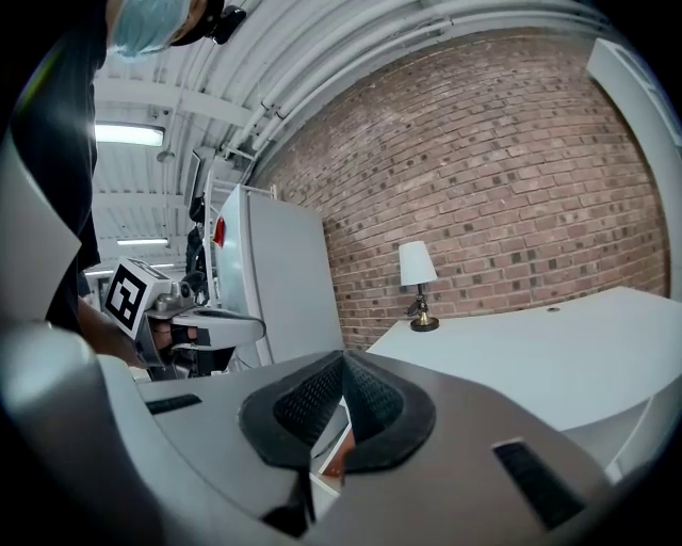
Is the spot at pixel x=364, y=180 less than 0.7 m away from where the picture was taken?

No

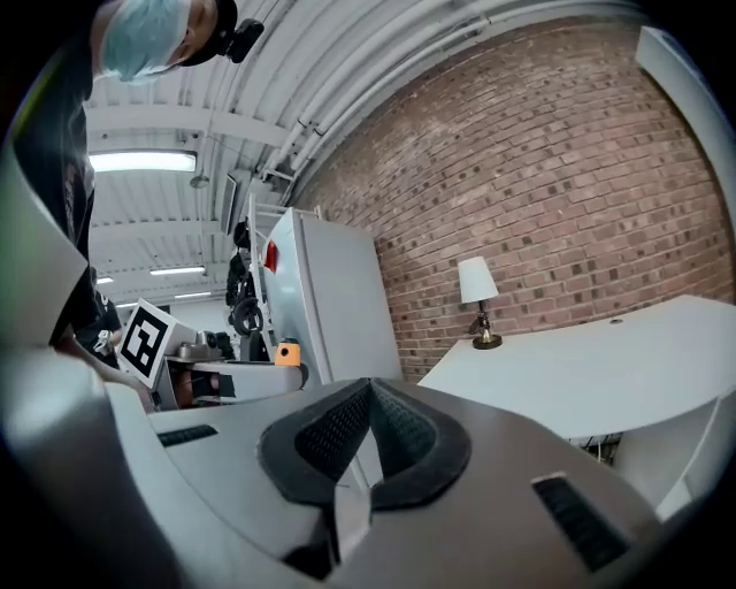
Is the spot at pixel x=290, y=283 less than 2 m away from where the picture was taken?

Yes

